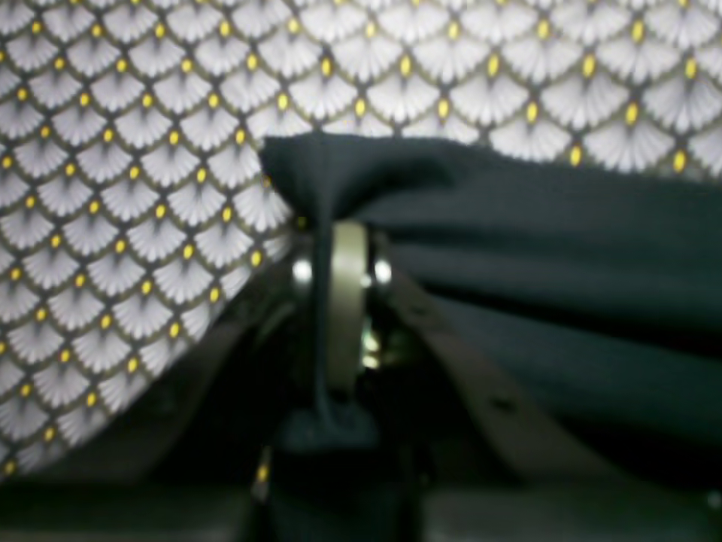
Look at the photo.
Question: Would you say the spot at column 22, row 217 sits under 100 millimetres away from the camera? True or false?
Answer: false

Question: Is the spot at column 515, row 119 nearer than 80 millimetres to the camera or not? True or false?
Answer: false

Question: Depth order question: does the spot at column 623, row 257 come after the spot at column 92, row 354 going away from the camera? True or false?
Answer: false

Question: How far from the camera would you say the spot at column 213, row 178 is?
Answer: 204 millimetres

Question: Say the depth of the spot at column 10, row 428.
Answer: 200 millimetres

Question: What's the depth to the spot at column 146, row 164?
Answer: 210 millimetres

